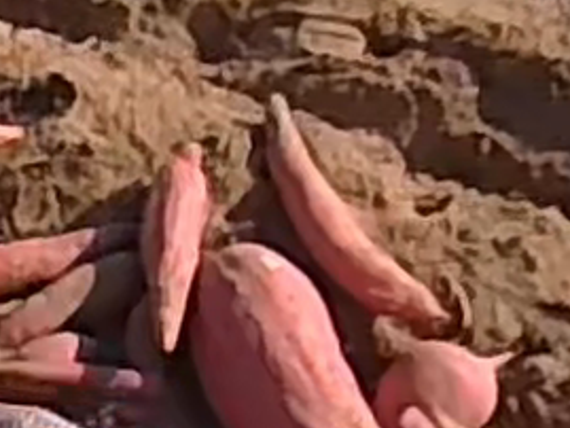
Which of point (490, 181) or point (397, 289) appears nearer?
point (397, 289)

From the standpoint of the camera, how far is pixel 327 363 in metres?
1.055

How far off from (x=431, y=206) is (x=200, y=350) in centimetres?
25.0

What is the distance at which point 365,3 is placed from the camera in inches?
57.72

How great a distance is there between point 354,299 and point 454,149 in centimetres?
28.9

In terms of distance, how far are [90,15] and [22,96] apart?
0.812 ft

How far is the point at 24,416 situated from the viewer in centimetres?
46.4

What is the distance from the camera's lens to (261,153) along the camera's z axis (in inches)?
48.73

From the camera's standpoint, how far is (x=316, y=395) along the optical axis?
103.2 centimetres

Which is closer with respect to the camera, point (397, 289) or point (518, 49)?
point (397, 289)

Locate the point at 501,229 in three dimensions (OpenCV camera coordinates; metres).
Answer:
(0.166, 0.012, 1.203)

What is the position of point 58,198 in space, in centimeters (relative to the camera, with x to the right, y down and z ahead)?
(-18.5, -1.3, 123.1)

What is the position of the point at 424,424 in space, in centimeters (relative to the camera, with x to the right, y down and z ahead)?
(9.4, 14.3, 105.0)

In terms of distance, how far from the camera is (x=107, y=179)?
4.042ft

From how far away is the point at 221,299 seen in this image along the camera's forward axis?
3.574ft

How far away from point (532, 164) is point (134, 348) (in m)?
0.430

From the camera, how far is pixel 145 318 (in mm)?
1125

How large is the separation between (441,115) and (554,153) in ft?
0.335

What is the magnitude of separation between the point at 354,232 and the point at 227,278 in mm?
114

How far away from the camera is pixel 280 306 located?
106.8 centimetres
